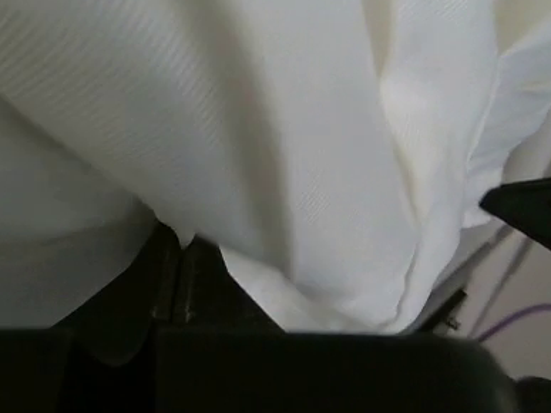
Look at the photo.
* **the spot at pixel (44, 224) depth estimate:** 11.2 centimetres
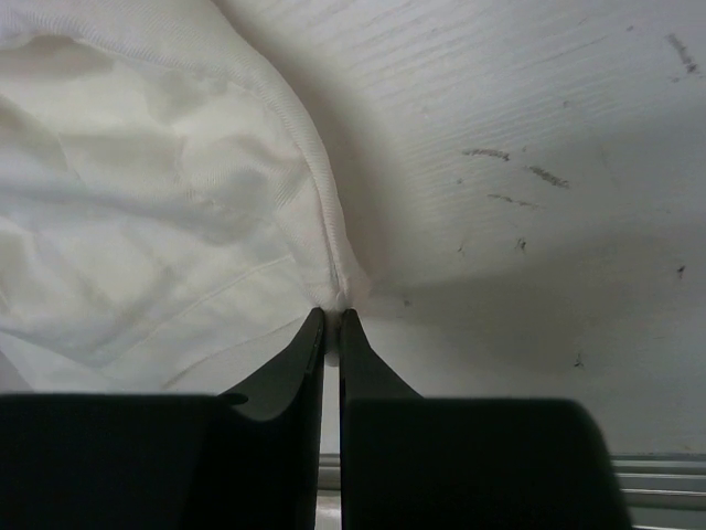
* **the spot at pixel (395, 156) depth estimate:** 16.0 centimetres
